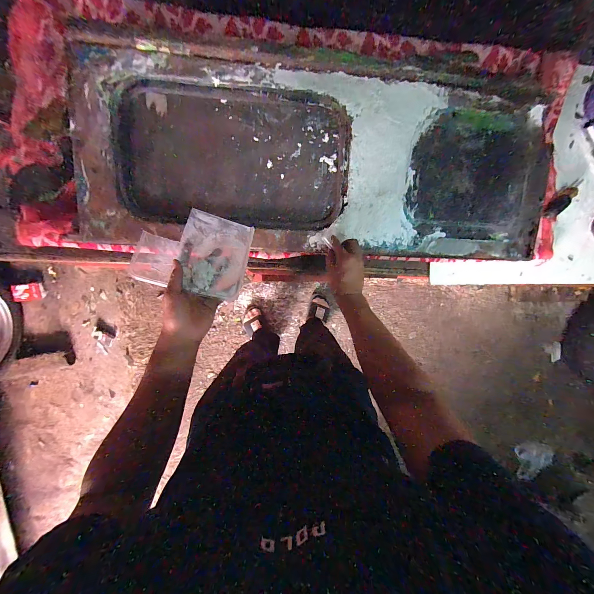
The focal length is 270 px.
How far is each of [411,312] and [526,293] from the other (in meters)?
0.601

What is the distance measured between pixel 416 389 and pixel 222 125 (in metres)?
1.360

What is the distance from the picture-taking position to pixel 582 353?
1381 mm

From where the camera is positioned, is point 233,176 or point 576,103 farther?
point 576,103

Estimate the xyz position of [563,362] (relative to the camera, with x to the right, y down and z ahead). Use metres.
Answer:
(1.466, 0.358, 1.462)

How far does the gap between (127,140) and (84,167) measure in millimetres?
93

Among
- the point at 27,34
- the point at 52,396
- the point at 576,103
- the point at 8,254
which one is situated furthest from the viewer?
the point at 52,396

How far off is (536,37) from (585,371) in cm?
155.8

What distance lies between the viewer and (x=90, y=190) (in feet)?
1.677

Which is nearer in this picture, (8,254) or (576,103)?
(576,103)

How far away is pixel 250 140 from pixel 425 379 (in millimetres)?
1348

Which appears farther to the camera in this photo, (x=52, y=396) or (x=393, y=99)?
(x=52, y=396)

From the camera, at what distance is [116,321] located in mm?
1270

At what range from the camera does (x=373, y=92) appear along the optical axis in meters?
0.541

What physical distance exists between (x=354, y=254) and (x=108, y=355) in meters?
1.335

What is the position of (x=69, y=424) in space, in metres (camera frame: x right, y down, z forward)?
(-1.156, 0.648, 1.349)

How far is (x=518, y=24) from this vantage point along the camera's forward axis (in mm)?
614

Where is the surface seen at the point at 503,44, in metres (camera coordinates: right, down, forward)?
(0.496, -0.609, 0.639)

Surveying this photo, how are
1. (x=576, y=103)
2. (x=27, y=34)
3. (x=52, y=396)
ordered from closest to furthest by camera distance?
(x=27, y=34)
(x=576, y=103)
(x=52, y=396)

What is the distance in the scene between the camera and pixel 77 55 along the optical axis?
48.0 cm

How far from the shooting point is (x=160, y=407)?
0.377 metres

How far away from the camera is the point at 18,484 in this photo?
4.167 ft

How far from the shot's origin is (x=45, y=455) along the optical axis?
1.315 m
